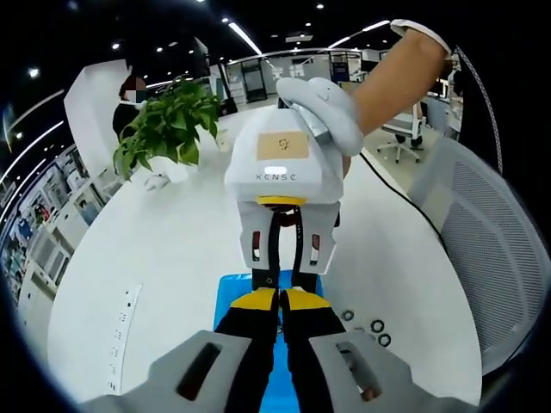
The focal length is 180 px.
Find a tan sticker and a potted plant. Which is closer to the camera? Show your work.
Tan sticker: pixel (276, 145), depth ≈ 8.7 cm
Potted plant: pixel (167, 122), depth ≈ 36.5 cm
Comparison: 8.7 < 36.5
Answer: tan sticker
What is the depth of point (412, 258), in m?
0.224
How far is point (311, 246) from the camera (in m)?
0.148
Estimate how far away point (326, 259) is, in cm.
14.6
